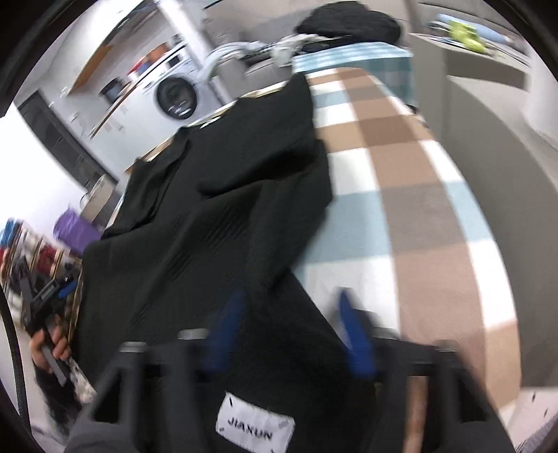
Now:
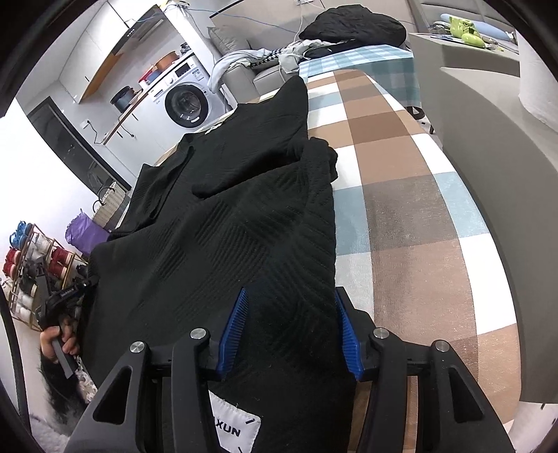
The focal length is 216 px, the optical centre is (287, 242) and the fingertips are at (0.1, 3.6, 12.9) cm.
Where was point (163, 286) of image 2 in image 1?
[169, 288]
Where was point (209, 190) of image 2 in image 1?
[217, 187]
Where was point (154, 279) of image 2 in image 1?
[159, 281]
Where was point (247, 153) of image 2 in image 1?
[253, 153]
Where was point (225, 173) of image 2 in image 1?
[230, 171]
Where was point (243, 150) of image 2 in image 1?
[248, 149]
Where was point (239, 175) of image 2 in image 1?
[249, 176]
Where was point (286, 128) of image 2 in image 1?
[293, 127]
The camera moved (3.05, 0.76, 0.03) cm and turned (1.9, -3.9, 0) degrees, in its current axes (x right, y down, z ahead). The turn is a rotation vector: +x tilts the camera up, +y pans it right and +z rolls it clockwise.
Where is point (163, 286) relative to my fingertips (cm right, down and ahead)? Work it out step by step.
Match in image 1: (169, 288)
Lens distortion: too large to triangulate
Estimated depth ≈ 21.3 cm
Right of the camera ≈ -14.2 cm
Down from the camera ≈ 5.0 cm
From the fingertips = (right, down, depth) − fingertips = (-14.2, 5.0, 21.3) − (0.1, 3.6, 12.9) = (-14.3, 1.4, 8.4) cm
Between the fingers? no
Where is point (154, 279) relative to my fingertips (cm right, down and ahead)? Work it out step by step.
Match in image 1: (159, 281)
Lens distortion: too large to triangulate
Estimated depth ≈ 22.1 cm
Right of the camera ≈ -16.1 cm
Down from the camera ≈ 4.6 cm
From the fingertips = (right, down, depth) − fingertips = (-16.1, 4.6, 22.1) − (0.1, 3.6, 12.9) = (-16.2, 1.0, 9.2) cm
Between the fingers? no
